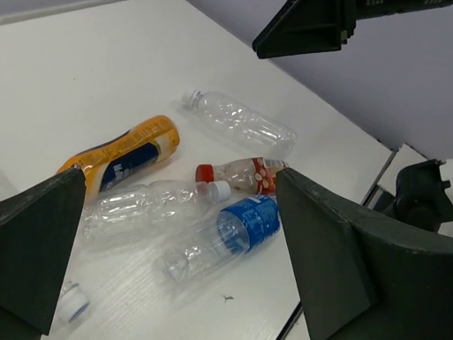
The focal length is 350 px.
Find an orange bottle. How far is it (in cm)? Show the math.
Location: (123, 154)
Endpoints: (111, 140), (130, 176)
Span in pixels = sqrt((130 - 111)**2 + (176 - 140)**2) = 41 px
True span ~ 5.5 cm
Depth = focal length * true span / span in pixels = 350 * 5.5 / 41 = 47.0 cm
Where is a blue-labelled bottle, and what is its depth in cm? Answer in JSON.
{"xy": [230, 236], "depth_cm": 46.9}
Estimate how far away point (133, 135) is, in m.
0.483
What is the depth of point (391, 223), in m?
0.083
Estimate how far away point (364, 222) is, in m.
0.082
